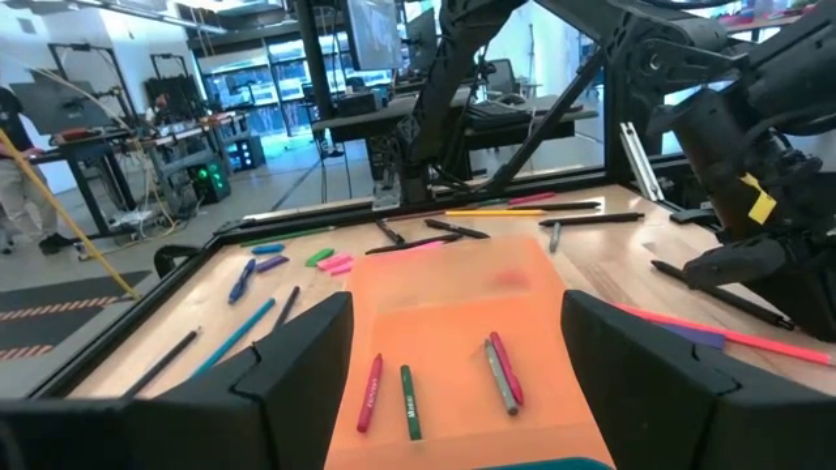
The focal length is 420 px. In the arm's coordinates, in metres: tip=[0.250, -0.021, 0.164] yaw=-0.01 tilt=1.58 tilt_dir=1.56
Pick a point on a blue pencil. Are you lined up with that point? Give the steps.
Blue pencil: at (259, 313)
Where the gripper would land, going straight down: below the picture
Error right in the picture ≈ -0.229 m
Error up in the picture ≈ 0.342 m
Picture right, in the arm's axes = (cos(yaw), sin(yaw)) = (cos(-0.01), sin(-0.01)) = (1.000, -0.010)
Picture up, in the arm's axes = (-sin(yaw), cos(yaw)) = (0.010, 1.000)
Move = error right × picture right + error up × picture up = -0.229 × (1.000, -0.010) + 0.342 × (0.010, 1.000) = (-0.226, 0.344) m
New position = tip + move = (0.250, -0.021) + (-0.226, 0.344) = (0.024, 0.323) m
Distance to move = √((-0.226)² + 0.344²) = 0.412 m
Lined up (within 0.02 m)? 0.412 ≥ 0.02, so no
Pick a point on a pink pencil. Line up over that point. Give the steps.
Pink pencil: at (807, 354)
Where the gripper would land, going straight down: below the picture
Error right in the picture ≈ 0.254 m
Error up in the picture ≈ 0.170 m
Picture right, in the arm's axes = (cos(yaw), sin(yaw)) = (cos(-0.01), sin(-0.01)) = (1.000, -0.010)
Picture up, in the arm's axes = (-sin(yaw), cos(yaw)) = (0.010, 1.000)
Move = error right × picture right + error up × picture up = 0.254 × (1.000, -0.010) + 0.170 × (0.010, 1.000) = (0.256, 0.167) m
New position = tip + move = (0.250, -0.021) + (0.256, 0.167) = (0.506, 0.146) m
Distance to move = √(0.256² + 0.167²) = 0.306 m
Lined up before the move (within 0.02 m)? 0.306 ≥ 0.02, so no
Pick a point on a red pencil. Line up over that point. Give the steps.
Red pencil: at (494, 334)
Where the gripper would land, going straight down: below the picture
Error right in the picture ≈ 0.032 m
Error up in the picture ≈ 0.239 m
Picture right, in the arm's axes = (cos(yaw), sin(yaw)) = (cos(-0.01), sin(-0.01)) = (1.000, -0.010)
Picture up, in the arm's axes = (-sin(yaw), cos(yaw)) = (0.010, 1.000)
Move = error right × picture right + error up × picture up = 0.032 × (1.000, -0.010) + 0.239 × (0.010, 1.000) = (0.034, 0.239) m
New position = tip + move = (0.250, -0.021) + (0.034, 0.239) = (0.284, 0.218) m
Distance to move = √(0.034² + 0.239²) = 0.241 m
Lined up before the move (within 0.02 m)? 0.241 ≥ 0.02, so no
